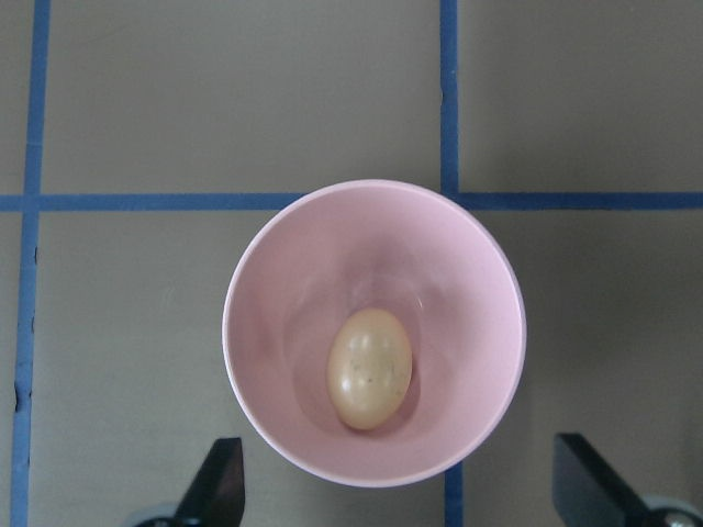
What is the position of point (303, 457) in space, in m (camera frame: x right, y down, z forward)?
(-0.024, 0.087, 0.228)

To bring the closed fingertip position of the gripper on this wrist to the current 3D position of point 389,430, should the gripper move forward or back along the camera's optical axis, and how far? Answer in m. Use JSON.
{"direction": "forward", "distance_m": 0.091}

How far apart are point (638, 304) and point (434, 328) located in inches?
4.39

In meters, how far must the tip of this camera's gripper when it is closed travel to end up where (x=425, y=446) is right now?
0.081

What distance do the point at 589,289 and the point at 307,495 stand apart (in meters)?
0.189

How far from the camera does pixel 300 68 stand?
0.943ft

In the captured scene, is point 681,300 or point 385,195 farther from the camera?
point 681,300

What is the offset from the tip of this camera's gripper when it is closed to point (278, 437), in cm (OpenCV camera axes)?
(-4.7, 2.1, 6.9)

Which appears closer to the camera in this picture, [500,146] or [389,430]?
[389,430]

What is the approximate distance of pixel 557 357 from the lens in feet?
0.896

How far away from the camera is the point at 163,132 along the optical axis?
0.288 meters

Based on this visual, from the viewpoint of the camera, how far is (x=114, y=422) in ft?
0.920

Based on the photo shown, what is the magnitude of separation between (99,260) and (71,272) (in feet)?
0.056

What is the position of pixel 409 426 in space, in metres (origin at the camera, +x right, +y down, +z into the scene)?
(0.026, 0.081, 0.250)

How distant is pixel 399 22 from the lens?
287 mm

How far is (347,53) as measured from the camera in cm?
28.7

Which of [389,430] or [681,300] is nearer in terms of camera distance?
[389,430]

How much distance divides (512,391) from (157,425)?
0.190 meters

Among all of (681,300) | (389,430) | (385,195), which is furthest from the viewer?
(681,300)

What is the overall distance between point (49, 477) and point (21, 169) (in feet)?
0.571

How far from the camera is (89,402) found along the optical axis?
0.281 meters

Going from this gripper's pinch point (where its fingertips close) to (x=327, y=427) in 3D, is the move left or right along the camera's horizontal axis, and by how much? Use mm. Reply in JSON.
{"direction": "left", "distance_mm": 26}

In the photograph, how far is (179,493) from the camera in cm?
27.7

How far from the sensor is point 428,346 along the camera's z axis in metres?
0.269

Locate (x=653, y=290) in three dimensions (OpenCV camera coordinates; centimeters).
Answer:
(16.0, 1.5, 27.3)

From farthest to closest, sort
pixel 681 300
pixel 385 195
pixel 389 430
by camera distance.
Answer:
pixel 681 300
pixel 389 430
pixel 385 195

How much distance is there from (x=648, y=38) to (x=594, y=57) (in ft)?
0.104
